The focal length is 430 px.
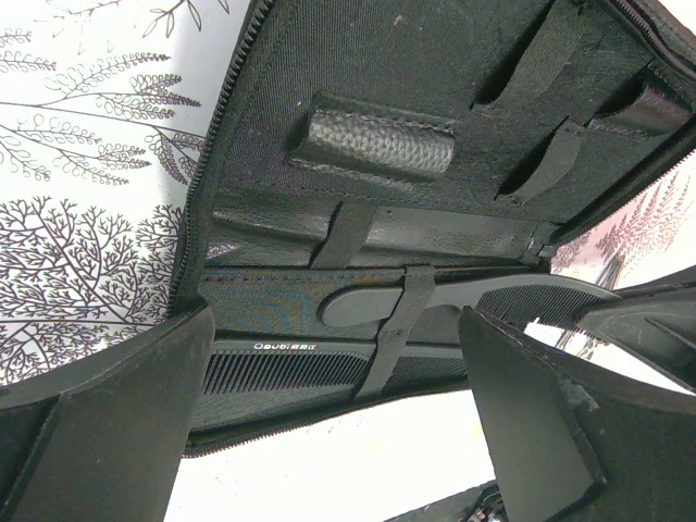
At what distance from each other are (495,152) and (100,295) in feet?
0.477

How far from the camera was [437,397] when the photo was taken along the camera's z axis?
30.2cm

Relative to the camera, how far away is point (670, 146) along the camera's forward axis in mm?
200

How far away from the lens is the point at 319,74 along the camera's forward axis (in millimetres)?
109

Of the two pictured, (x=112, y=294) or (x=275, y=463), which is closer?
(x=112, y=294)

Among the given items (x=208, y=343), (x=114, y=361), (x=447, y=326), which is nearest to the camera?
(x=114, y=361)

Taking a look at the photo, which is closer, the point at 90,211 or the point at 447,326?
the point at 90,211

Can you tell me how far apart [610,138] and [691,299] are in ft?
0.388

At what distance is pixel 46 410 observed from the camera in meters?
0.067

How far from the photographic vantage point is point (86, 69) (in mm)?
101

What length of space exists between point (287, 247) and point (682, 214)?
0.390 metres

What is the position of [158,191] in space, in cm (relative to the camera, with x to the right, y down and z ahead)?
(-5.3, -2.1, 12.5)

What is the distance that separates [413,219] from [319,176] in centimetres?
5.6

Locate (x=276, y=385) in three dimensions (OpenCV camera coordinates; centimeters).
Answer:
(-2.7, 5.2, 18.5)

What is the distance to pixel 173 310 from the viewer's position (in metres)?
0.140

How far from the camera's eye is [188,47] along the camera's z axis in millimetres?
109

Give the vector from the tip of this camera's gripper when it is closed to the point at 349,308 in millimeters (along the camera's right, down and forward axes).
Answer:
(6, 1, 34)

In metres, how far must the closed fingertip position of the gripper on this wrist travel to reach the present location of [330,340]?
0.042

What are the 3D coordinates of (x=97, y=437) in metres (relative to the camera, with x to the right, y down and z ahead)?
(-0.046, 0.033, 0.080)

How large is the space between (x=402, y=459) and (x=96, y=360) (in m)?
0.287

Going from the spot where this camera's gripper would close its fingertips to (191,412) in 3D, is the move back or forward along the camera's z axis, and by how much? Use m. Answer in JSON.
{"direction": "back", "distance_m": 0.018}

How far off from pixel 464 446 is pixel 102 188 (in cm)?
37.5

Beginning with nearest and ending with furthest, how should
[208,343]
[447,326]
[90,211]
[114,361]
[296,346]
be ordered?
[114,361] < [90,211] < [208,343] < [296,346] < [447,326]

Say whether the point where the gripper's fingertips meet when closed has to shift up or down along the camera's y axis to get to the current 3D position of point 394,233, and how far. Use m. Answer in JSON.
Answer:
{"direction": "up", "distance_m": 0.031}

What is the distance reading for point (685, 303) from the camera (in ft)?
0.768

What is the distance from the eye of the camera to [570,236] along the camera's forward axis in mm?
240
